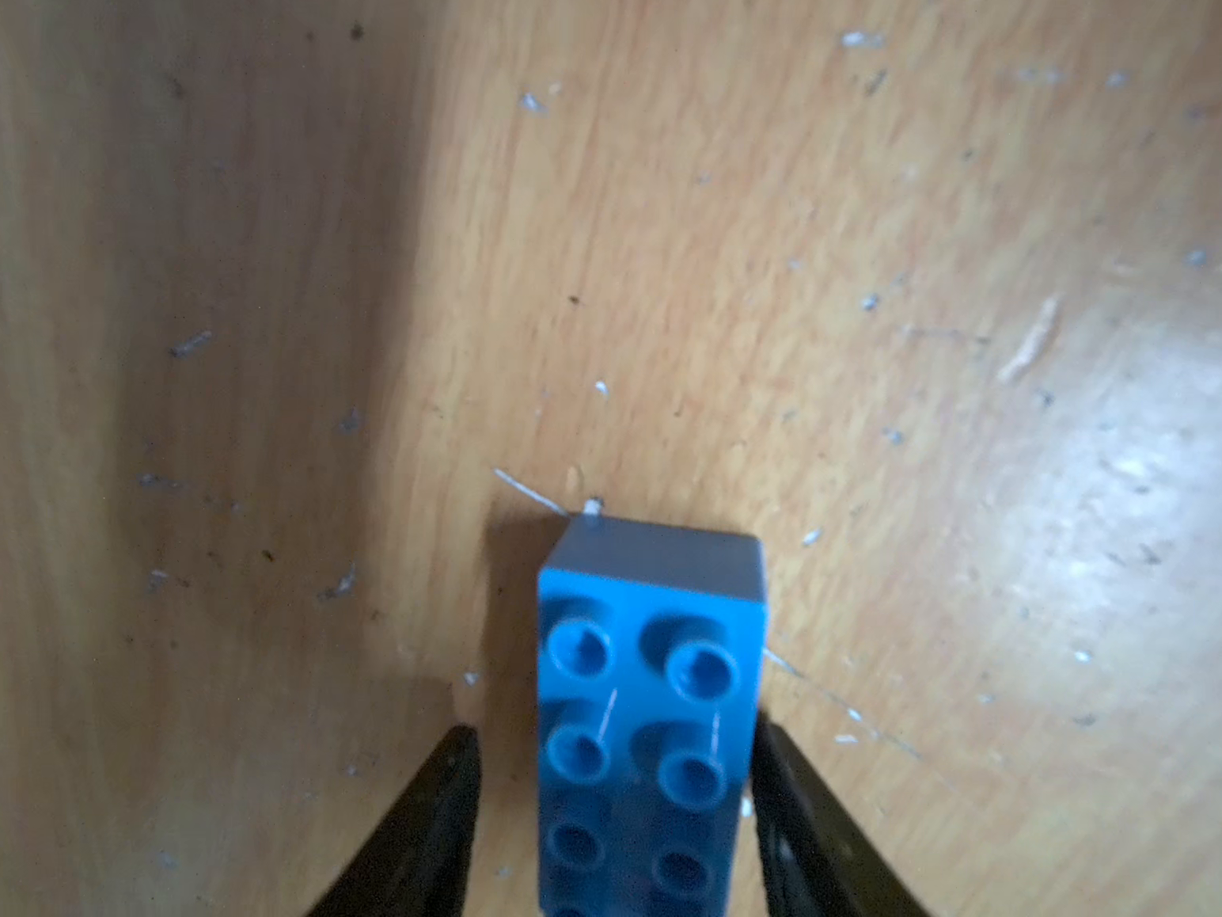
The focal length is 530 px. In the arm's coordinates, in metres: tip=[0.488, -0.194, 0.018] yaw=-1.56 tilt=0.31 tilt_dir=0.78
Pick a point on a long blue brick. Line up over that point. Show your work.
Long blue brick: pixel (647, 708)
Where the gripper would land: (603, 748)
Offset right in the image ≈ 0.009 m
Offset up in the image ≈ 0.020 m
Image right, in the arm's axes = (cos(yaw), sin(yaw)) = (cos(-1.56), sin(-1.56)) = (0.011, -1.000)
Image up, in the arm's axes = (-sin(yaw), cos(yaw)) = (1.000, 0.011)
Move = offset right · image right + offset up · image up = 0.009 · (0.011, -1.000) + 0.020 · (1.000, 0.011) = (0.020, -0.009) m
Goal = tip + move = (0.488, -0.194) + (0.020, -0.009) = (0.508, -0.203) m
Length of the move = √(0.020² + (-0.009)²) = 0.022 m
Lined up before moving (within 0.02 m)? 0.022 ≥ 0.02, so no
